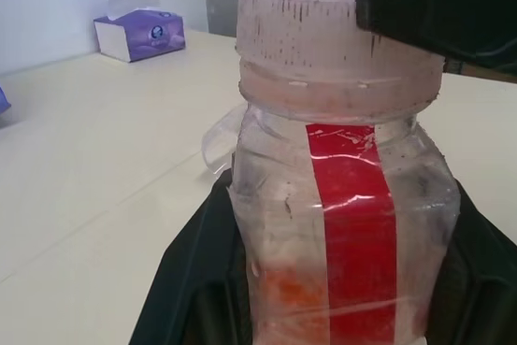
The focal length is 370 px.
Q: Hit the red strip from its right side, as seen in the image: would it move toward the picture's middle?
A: Yes.
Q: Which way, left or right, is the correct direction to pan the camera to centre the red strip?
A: Right.
